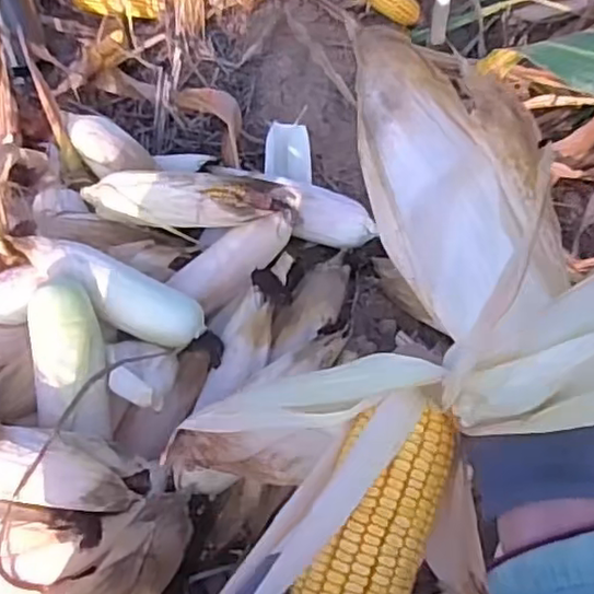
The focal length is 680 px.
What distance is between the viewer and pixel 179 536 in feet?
2.12

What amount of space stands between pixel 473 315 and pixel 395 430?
0.07 meters

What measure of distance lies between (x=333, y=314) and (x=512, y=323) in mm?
545

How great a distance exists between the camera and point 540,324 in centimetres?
28.8

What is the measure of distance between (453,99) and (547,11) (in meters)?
1.04

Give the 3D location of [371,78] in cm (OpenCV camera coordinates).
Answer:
(3.0, -8.9, 28.0)

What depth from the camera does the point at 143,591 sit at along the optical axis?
609 mm

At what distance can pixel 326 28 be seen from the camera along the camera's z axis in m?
1.26

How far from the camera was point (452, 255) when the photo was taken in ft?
0.99

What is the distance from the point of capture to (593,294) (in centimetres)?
27.3

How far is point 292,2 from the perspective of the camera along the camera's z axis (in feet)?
4.20

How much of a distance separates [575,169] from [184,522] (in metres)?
0.77

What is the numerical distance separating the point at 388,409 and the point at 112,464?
329mm

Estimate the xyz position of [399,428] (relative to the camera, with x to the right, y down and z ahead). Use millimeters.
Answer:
(51, 65, 338)

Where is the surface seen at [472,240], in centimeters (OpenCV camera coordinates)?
(7.6, -2.5, 29.9)

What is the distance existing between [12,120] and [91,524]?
70.7 centimetres

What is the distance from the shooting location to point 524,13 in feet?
3.88

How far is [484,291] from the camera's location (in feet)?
0.99
